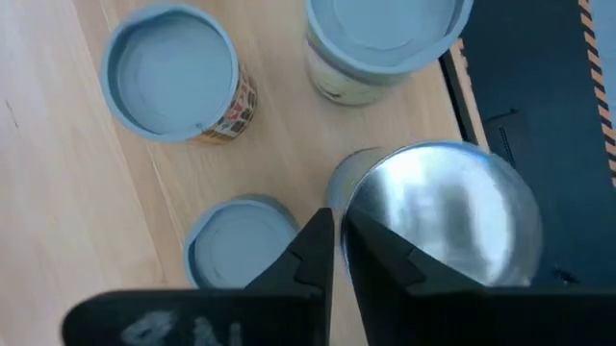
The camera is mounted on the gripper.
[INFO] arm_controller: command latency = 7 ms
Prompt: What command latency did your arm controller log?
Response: The logged command latency was 7 ms.

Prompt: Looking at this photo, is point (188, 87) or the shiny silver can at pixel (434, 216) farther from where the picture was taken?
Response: point (188, 87)

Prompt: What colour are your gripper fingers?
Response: They are black.

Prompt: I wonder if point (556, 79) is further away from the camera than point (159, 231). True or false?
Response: true

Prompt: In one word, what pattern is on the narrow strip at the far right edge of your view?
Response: Striped

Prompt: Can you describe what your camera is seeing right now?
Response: I'm looking down at a light wooden surface with several round containers on it, three with flat grey-blue tops and one shiny metal one. My black gripper is at the bottom of the view, close to the metal one. Along the right there is a dark area with a striped strip near the edge.

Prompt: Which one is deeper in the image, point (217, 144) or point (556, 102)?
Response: point (556, 102)

